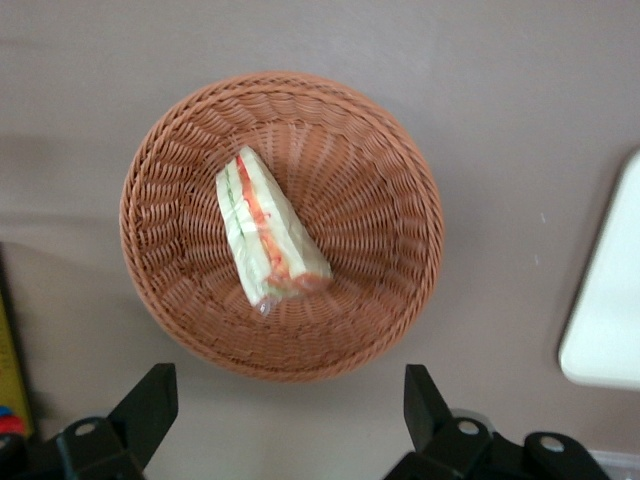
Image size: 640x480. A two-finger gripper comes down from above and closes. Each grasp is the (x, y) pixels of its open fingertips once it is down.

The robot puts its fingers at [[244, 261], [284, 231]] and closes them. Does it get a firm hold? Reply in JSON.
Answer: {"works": false, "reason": "too_narrow"}

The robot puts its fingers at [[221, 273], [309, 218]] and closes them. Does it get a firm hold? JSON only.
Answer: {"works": true}

